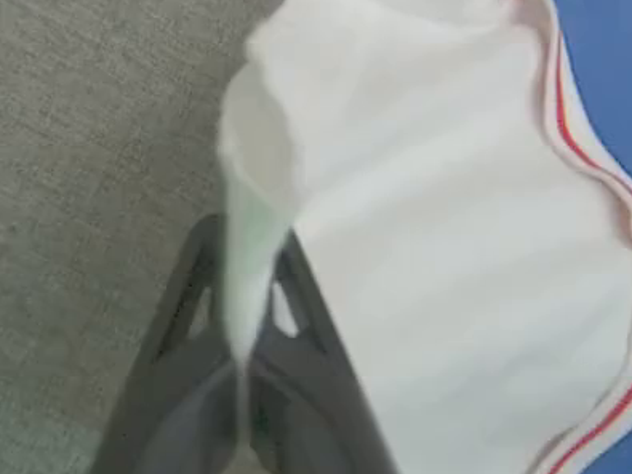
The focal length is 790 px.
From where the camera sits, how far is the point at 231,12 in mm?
197

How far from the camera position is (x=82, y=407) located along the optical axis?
0.505 feet

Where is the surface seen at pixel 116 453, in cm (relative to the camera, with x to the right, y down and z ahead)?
(-1.8, 1.9, 6.9)

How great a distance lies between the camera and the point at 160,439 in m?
0.07

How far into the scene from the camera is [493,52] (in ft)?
0.64

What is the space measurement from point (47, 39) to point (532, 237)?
0.377ft

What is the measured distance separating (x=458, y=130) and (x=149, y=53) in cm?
7.4

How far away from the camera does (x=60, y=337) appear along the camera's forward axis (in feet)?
0.51

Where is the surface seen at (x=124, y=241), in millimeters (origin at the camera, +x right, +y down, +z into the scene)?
(-42, 1, 166)

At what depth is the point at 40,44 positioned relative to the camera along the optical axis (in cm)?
16.5

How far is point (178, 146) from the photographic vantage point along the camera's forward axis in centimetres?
17.9

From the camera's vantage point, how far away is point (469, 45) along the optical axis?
0.19 metres

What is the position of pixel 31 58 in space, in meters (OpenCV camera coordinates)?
(-0.063, -0.040, 0.163)

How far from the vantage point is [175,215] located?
0.572 ft

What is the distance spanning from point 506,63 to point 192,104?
0.08 metres
